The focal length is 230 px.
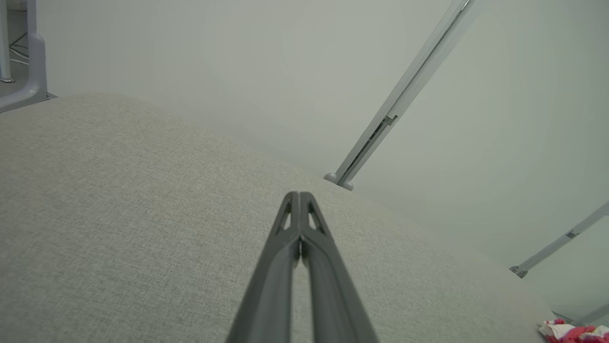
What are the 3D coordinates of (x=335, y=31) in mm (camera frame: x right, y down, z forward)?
(75, -389, 599)

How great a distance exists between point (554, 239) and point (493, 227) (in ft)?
1.062

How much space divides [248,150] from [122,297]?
289mm

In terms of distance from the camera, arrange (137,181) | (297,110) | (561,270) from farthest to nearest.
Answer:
(561,270), (297,110), (137,181)

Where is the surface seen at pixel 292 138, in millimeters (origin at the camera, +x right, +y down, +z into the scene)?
(-43, -135, 749)

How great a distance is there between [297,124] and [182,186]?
517 millimetres

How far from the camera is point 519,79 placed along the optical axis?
2.128 feet

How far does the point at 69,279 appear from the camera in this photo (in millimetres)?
143

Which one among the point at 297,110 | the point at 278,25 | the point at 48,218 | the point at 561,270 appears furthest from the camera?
the point at 561,270

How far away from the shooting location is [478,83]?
65.8cm

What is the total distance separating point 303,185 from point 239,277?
0.207m

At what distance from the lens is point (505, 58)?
0.623 meters

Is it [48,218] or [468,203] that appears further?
[468,203]

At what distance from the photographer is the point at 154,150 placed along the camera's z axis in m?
0.284

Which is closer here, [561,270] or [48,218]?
[48,218]

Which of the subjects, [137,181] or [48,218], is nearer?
[48,218]

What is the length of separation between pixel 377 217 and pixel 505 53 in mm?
625

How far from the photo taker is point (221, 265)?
0.662 ft

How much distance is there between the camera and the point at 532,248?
3.241 feet

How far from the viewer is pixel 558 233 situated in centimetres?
94.4

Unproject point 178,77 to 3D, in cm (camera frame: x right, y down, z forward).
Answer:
(-36.8, -29.7, 65.7)

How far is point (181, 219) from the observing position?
219 mm

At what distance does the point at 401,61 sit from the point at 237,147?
0.524m
